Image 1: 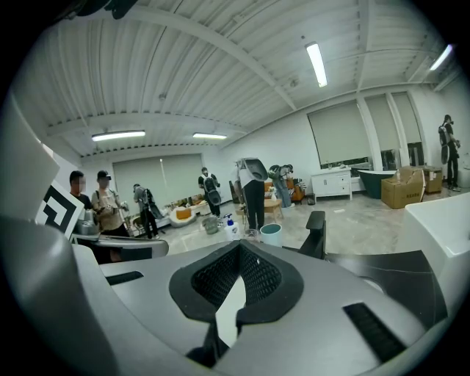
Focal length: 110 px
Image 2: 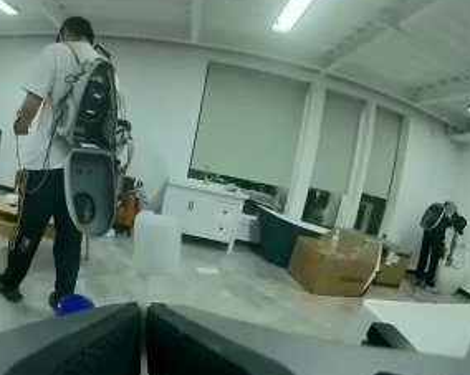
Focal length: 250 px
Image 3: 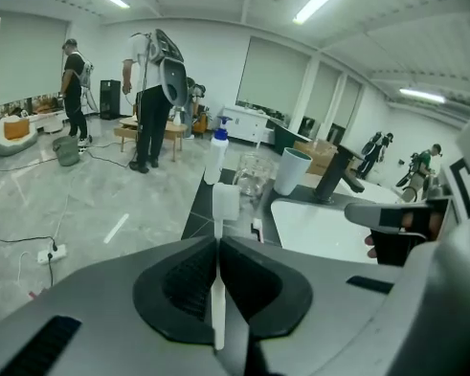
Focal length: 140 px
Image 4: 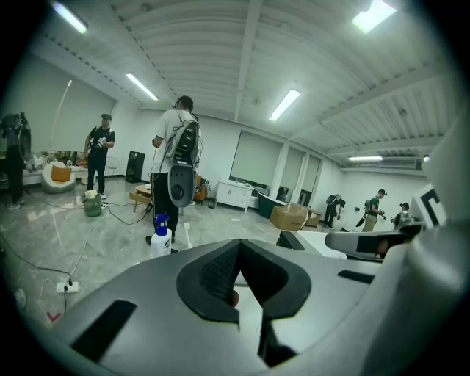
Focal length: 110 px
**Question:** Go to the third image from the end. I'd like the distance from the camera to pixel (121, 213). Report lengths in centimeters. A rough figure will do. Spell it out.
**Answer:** Two hundred sixty-six centimetres

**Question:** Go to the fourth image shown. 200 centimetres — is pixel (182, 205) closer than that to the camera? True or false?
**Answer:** True

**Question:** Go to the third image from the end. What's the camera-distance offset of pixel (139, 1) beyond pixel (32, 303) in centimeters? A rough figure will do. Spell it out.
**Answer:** One hundred twenty-nine centimetres

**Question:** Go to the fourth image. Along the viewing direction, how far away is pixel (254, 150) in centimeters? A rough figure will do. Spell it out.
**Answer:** Three hundred sixty-seven centimetres

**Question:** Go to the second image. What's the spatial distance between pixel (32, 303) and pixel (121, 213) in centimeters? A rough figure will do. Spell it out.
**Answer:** One hundred sixty-one centimetres

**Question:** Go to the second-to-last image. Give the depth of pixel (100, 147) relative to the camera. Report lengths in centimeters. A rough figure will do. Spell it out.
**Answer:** One hundred sixty centimetres

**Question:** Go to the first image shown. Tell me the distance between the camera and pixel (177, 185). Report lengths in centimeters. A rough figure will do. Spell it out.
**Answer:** Four hundred one centimetres

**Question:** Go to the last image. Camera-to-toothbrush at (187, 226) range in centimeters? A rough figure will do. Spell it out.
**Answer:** Thirty-two centimetres

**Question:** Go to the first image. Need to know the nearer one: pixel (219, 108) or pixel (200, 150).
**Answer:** Pixel (219, 108)

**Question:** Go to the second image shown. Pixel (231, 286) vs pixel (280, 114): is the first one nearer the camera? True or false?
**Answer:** True

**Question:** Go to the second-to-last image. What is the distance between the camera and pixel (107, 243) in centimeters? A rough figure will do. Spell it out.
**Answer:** Seventy-seven centimetres

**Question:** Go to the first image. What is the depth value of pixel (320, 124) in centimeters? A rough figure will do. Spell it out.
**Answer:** Two hundred fifty-seven centimetres

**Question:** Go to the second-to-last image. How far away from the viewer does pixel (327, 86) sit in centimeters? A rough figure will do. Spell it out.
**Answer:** Two hundred ninety-seven centimetres

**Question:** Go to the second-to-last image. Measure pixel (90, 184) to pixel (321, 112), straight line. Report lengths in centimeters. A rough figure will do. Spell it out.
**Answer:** Four hundred ninety-three centimetres

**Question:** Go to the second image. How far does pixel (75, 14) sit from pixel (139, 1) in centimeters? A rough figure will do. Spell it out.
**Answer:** One hundred nine centimetres

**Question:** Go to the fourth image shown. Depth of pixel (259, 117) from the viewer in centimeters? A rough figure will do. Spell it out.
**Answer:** Three hundred centimetres

